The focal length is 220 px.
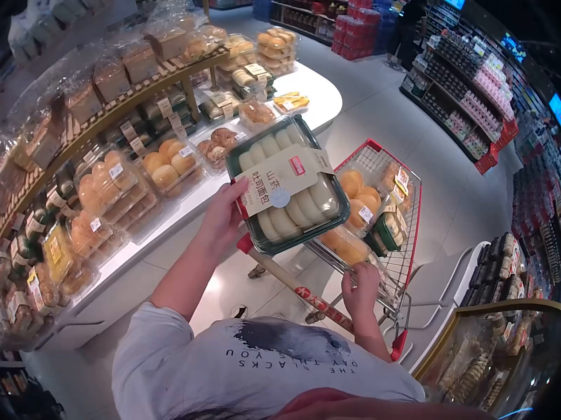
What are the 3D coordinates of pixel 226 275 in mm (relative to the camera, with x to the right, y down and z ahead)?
(-339, 415, 1285)

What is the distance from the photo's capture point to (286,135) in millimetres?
337

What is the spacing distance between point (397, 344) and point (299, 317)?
0.92 m

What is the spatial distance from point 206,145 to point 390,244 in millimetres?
836

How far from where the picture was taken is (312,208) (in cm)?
31.1

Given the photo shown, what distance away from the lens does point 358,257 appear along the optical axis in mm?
587

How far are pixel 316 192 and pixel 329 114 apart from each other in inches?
36.08

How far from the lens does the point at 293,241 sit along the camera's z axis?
1.096 ft

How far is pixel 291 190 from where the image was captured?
0.974 ft

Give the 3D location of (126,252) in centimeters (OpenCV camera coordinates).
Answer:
(-60.5, 17.3, 68.3)

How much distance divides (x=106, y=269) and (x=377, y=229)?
1092 mm

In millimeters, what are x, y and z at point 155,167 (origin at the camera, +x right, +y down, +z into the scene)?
(-463, -158, 693)

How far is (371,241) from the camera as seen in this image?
0.81 metres

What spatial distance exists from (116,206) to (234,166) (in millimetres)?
485

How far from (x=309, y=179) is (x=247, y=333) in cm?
24.3

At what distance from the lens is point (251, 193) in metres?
0.32

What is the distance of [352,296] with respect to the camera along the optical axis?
37.8 cm

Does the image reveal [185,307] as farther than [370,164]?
No

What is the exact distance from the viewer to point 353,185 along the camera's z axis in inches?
28.14
